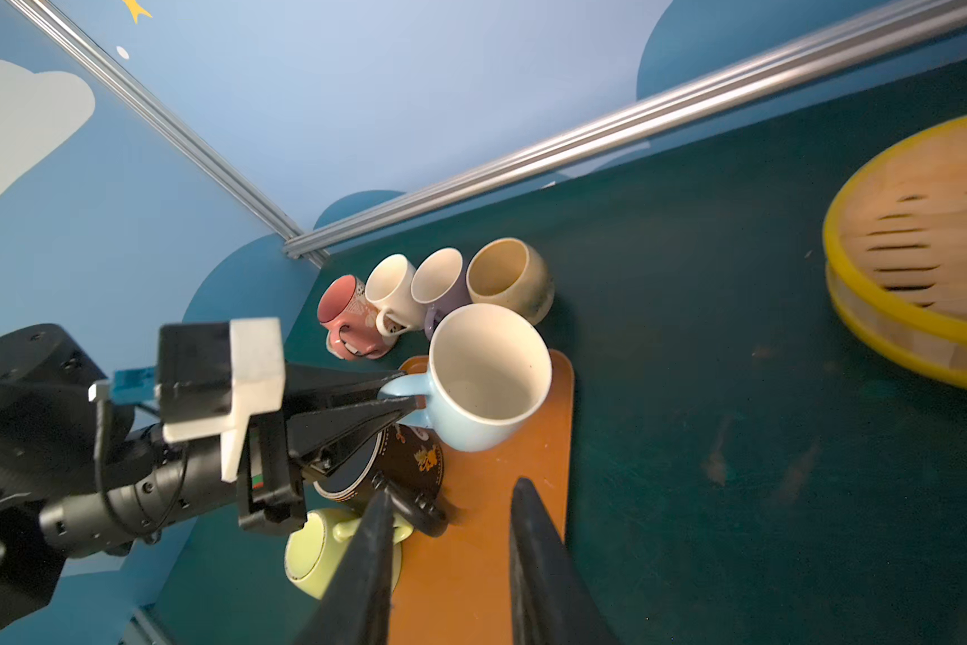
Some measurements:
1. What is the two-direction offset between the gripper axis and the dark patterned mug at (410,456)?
left: 2.5 cm, then down: 24.3 cm
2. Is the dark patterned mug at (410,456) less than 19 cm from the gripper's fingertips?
no
